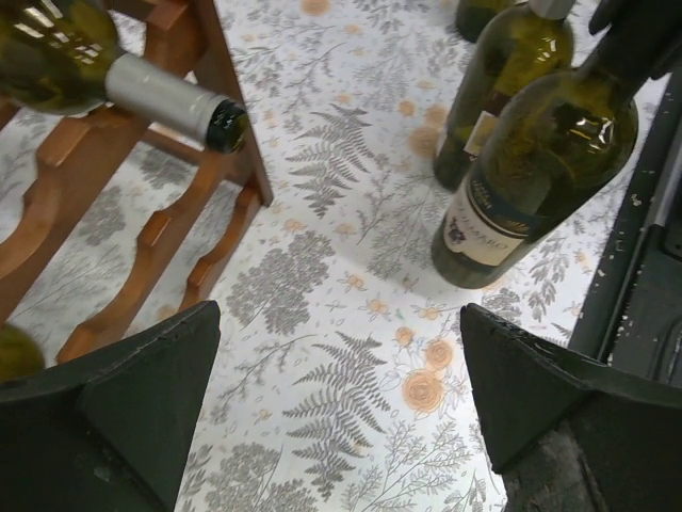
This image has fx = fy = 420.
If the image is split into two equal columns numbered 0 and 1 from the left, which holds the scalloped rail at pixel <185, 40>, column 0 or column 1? Column 0
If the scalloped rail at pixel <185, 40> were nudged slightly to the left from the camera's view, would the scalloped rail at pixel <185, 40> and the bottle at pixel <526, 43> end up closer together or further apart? Further apart
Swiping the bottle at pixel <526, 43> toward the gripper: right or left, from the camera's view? Left
